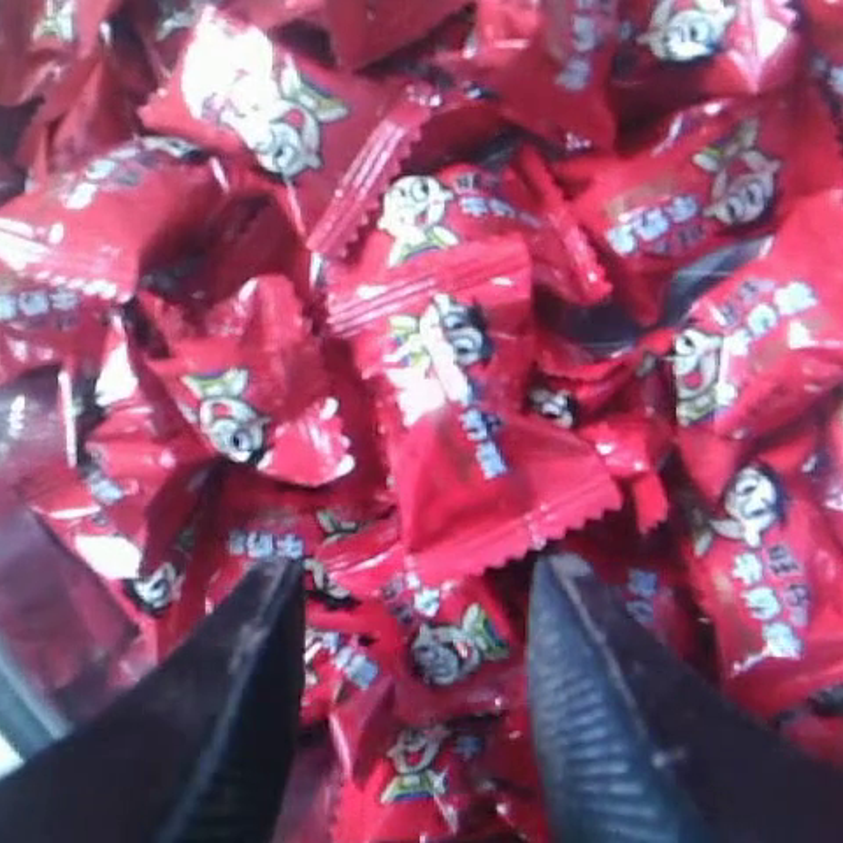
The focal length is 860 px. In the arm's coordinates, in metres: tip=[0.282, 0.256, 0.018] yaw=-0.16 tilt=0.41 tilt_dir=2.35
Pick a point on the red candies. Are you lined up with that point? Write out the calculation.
Red candies: at (452, 378)
Spot straight below the gripper: (434, 596)
Error right in the picture ≈ 0.003 m
Error up in the picture ≈ 0.033 m
Picture right, in the arm's axes = (cos(yaw), sin(yaw)) = (cos(-0.16), sin(-0.16)) = (0.987, -0.159)
Picture up, in the arm's axes = (-sin(yaw), cos(yaw)) = (0.159, 0.987)
Move = error right * picture right + error up * picture up = 0.003 * (0.987, -0.159) + 0.033 * (0.159, 0.987) = (0.008, 0.032) m
New position = tip + move = (0.282, 0.256) + (0.008, 0.032) = (0.290, 0.288) m
Length of the move = sqrt(0.008^2 + 0.032^2) = 0.033 m
Lined up (within 0.02 m)? 0.033 >= 0.02, so no
